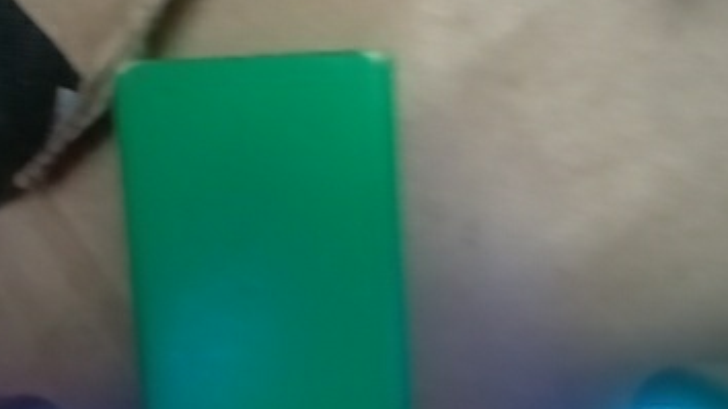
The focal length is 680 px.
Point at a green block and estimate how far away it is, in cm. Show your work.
Location: (256, 159)
Endpoints: (137, 341), (404, 325)
Size in pixels = √((404 - 137)² + (341 - 325)²) = 267 px
Actual size ≈ 2.9 cm
Distance from the camera = focal length × actual size / size in pixels = 680 × 2.9 / 267 = 7.4 cm
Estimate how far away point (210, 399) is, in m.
0.07
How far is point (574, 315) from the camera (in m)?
0.08
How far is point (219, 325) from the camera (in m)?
0.07
